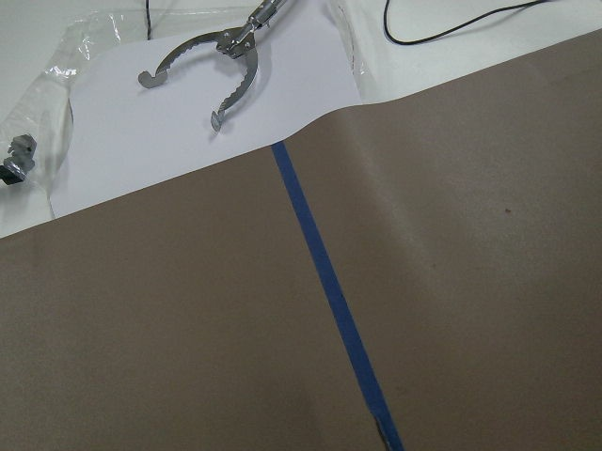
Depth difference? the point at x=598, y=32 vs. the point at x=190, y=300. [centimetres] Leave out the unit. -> 5.6
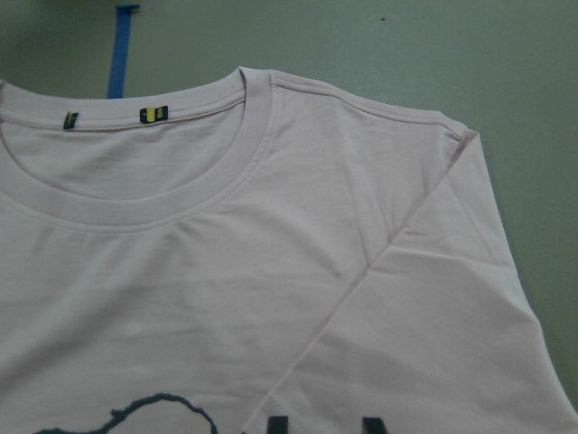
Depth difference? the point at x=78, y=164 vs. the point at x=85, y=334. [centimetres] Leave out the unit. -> 4.1
